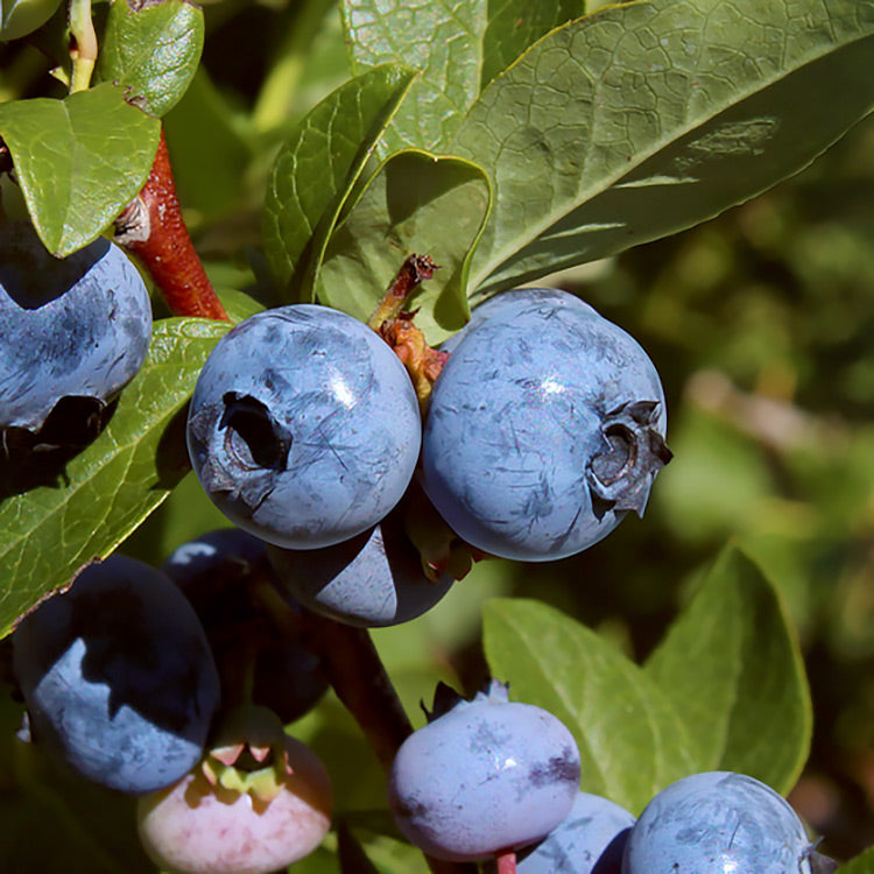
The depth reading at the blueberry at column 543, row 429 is 4 inches.
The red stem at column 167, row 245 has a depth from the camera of 4 inches.
